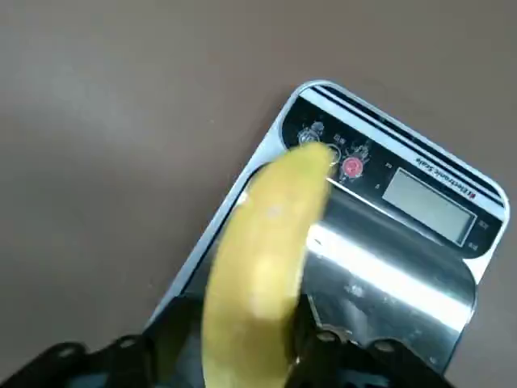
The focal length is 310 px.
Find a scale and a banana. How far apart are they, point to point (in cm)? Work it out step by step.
Scale: pixel (421, 202), depth ≈ 17.6 cm
Banana: pixel (266, 251), depth ≈ 13.4 cm
Difference across the image ≈ 9.0 cm
Depth difference = 17.6 - 13.4 = 4.2 cm
Straight-line distance = √(difference across the image² + depth difference²) = √(9.0² + 4.2²) = 9.9 cm
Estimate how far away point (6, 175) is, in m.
0.19
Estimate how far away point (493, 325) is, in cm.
19.7
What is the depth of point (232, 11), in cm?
20.8
